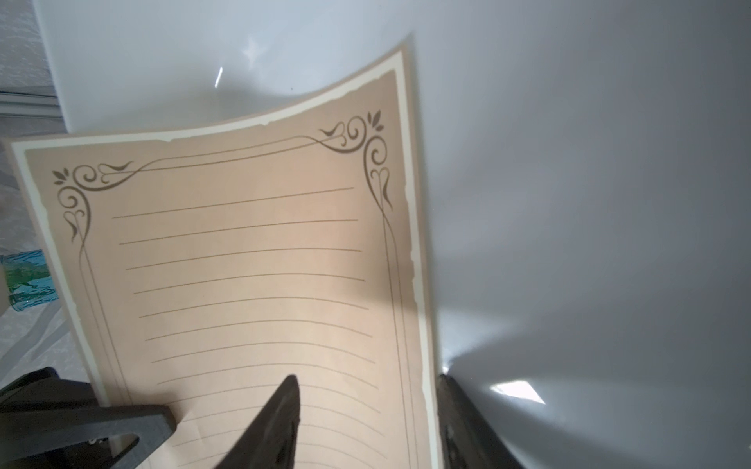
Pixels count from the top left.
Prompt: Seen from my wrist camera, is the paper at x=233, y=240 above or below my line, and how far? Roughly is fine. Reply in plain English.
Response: About 3 cm up.

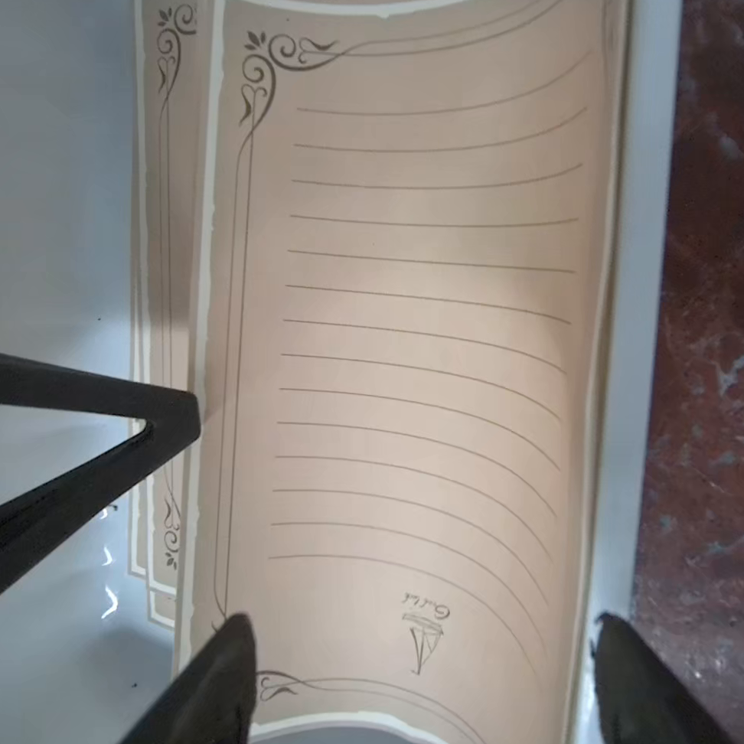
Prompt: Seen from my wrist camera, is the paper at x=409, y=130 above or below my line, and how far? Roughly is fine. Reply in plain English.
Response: About 7 cm up.

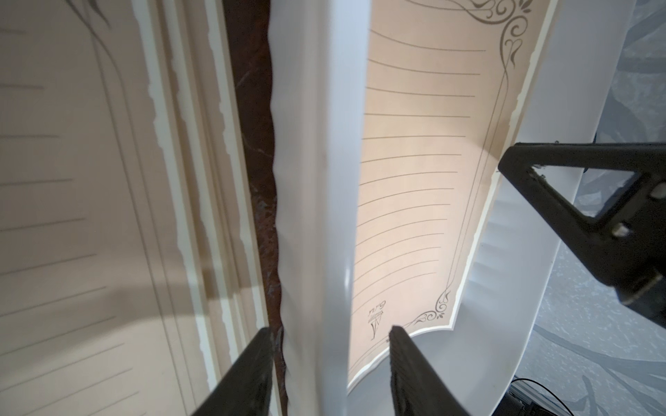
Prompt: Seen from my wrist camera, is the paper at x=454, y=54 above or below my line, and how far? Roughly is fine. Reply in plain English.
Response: About 10 cm up.

